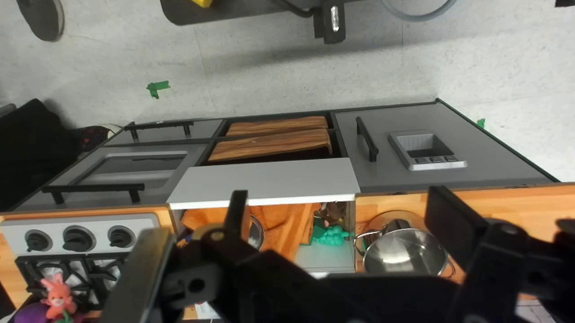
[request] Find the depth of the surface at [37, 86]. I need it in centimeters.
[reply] 111.7 cm
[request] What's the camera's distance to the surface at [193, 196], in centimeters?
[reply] 63.3 cm
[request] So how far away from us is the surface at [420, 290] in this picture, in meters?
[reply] 0.090 m
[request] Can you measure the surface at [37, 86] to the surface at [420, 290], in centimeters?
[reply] 138.4 cm
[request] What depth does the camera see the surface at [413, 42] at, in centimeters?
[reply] 101.2 cm
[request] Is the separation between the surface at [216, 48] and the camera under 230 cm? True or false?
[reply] true
